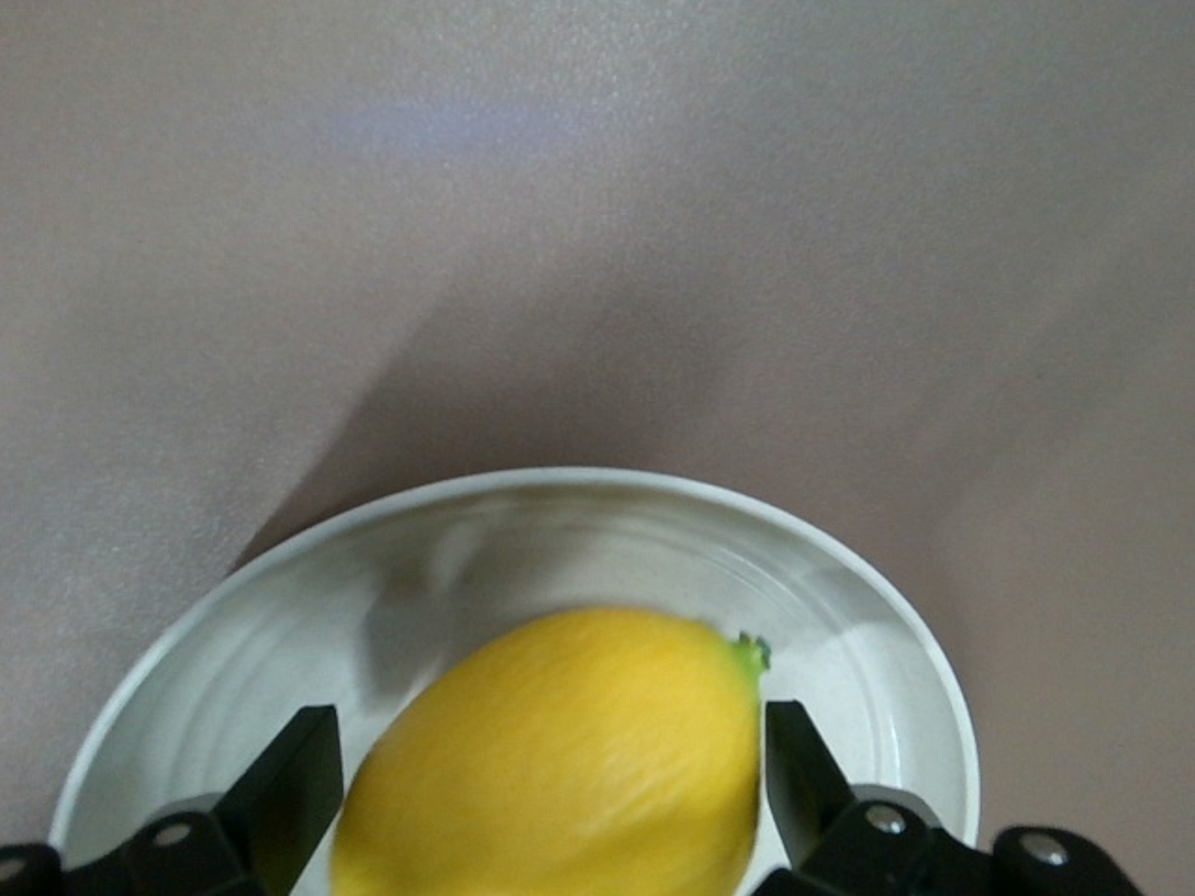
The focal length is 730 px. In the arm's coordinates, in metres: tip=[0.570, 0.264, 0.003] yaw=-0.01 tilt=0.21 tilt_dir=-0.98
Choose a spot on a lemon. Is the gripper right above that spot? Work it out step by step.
Lemon: pixel (579, 760)
Where the gripper would land: (550, 683)
Gap right in the picture: about 0.002 m
Gap up in the picture: about 0.020 m, ignoring height (the point only appears below the landing spot because of the viewpoint)
Picture right, in the arm's axes = (cos(yaw), sin(yaw)) = (cos(-0.01), sin(-0.01)) = (1.000, -0.010)
Picture up, in the arm's axes = (-sin(yaw), cos(yaw)) = (0.010, 1.000)
Move = gap right * picture right + gap up * picture up = 0.002 * (1.000, -0.010) + 0.020 * (0.010, 1.000) = (0.002, 0.020) m
New position = tip + move = (0.570, 0.264) + (0.002, 0.020) = (0.572, 0.284) m
Length of the move = sqrt(0.002^2 + 0.020^2) = 0.02010 m
Lined up (within 0.02 m)? 0.02010 >= 0.02, so no
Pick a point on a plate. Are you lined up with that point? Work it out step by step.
Plate: pixel (346, 616)
Where the gripper would land: (550, 683)
Gap right in the picture: about -0.043 m
Gap up in the picture: about 0.027 m
Picture right, in the arm's axes = (cos(yaw), sin(yaw)) = (cos(-0.01), sin(-0.01)) = (1.000, -0.010)
Picture up, in the arm's axes = (-sin(yaw), cos(yaw)) = (0.010, 1.000)
Move = gap right * picture right + gap up * picture up = -0.043 * (1.000, -0.010) + 0.027 * (0.010, 1.000) = (-0.043, 0.027) m
New position = tip + move = (0.570, 0.264) + (-0.043, 0.027) = (0.527, 0.291) m
Length of the move = sqrt((-0.043)^2 + 0.027^2) = 0.051 m
Lined up (within 0.02 m)? 0.051 >= 0.02, so no
